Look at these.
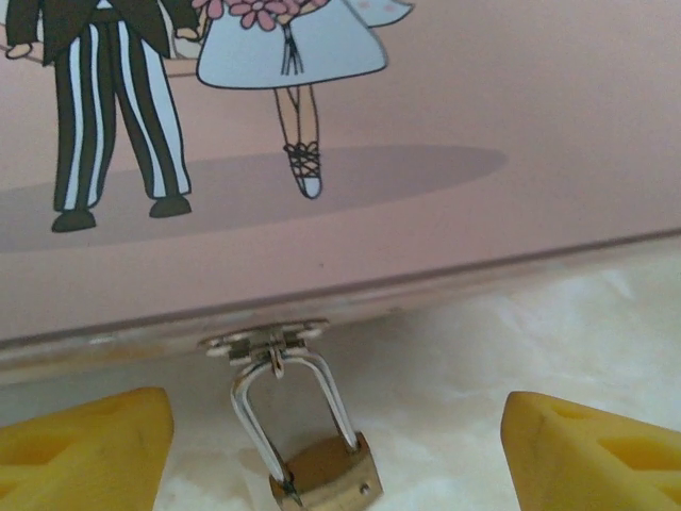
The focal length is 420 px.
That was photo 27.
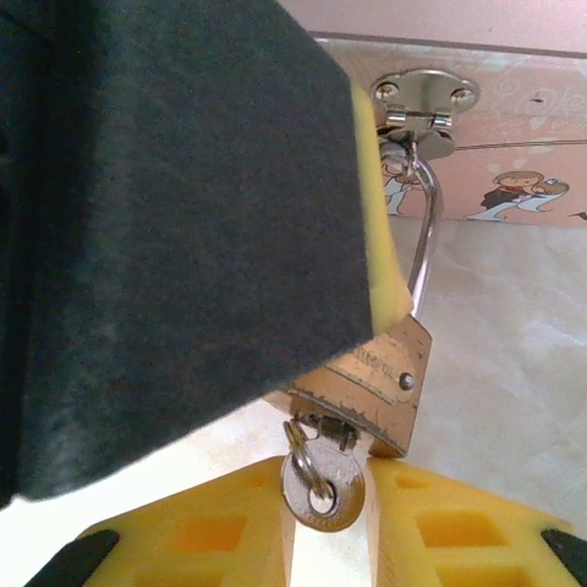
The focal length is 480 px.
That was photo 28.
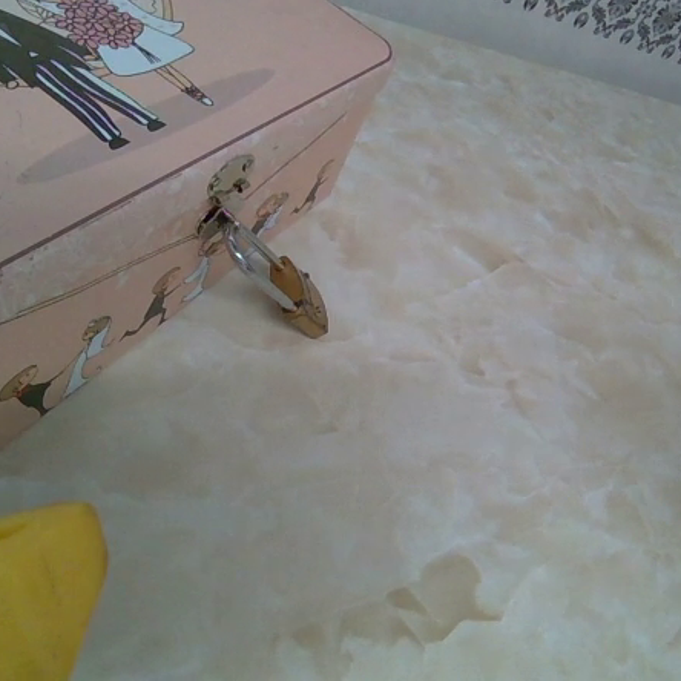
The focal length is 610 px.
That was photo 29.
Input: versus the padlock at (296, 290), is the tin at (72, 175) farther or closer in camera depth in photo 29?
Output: closer
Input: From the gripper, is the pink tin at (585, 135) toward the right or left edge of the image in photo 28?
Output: right
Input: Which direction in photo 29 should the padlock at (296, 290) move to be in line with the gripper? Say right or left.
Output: right
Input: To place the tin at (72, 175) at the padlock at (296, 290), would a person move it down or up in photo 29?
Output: down
